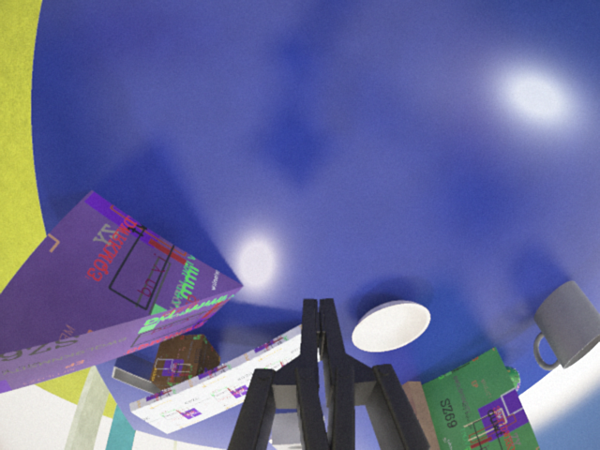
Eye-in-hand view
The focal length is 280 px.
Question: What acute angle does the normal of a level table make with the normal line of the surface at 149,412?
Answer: Around 27 deg

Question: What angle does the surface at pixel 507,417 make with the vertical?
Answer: Around 0 deg

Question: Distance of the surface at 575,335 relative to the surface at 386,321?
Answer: Around 27.9 centimetres

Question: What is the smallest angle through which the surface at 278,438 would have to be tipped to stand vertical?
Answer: Around 0 deg

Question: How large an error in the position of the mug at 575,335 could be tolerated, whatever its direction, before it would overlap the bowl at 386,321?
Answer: Around 22.7 centimetres

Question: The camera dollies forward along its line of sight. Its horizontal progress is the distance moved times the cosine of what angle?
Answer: Around 56 deg

